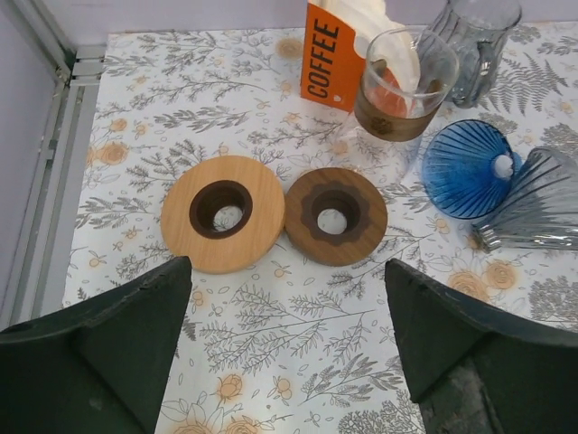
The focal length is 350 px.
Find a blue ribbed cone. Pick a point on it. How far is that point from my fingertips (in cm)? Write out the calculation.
Where the fingertips would meet: at (285, 266), depth: about 14.9 cm
Blue ribbed cone: at (466, 175), depth: about 34.6 cm
Forward = object depth - fingertip depth = 34.6 - 14.9 = 19.7 cm
Right of the fingertips: about 17.6 cm
Down from the fingertips: about -6.3 cm
Total distance = sqrt(forward^2 + right^2 + down^2) = sqrt(19.7^2 + 17.6^2 + (-6.3)^2) = 27.2 cm
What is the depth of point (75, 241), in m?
0.343
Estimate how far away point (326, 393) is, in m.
0.296
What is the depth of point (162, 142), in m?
0.392
